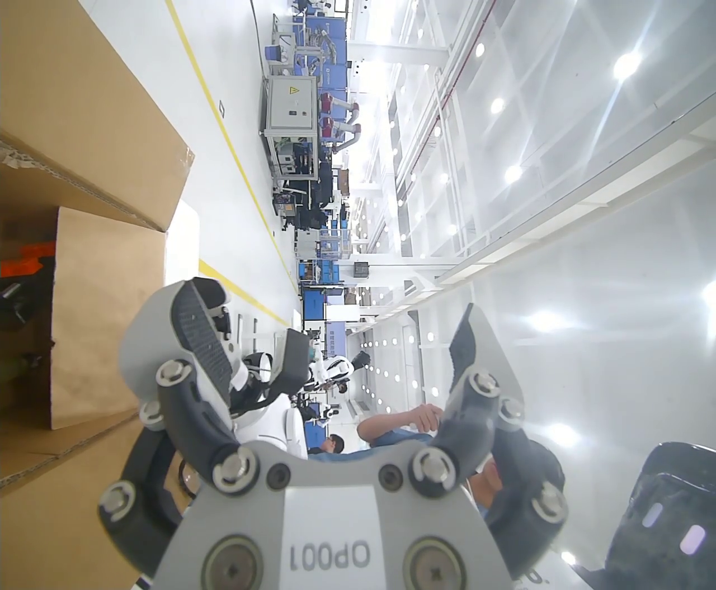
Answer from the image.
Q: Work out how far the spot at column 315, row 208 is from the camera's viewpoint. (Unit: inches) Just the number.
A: 236.3
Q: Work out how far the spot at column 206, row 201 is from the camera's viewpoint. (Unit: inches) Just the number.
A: 89.8
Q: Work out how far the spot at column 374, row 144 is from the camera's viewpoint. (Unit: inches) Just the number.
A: 308.4
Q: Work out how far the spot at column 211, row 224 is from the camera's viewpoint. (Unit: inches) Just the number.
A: 93.8
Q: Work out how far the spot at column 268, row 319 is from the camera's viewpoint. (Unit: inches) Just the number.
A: 174.6
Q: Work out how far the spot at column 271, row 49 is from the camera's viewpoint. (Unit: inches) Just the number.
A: 167.3
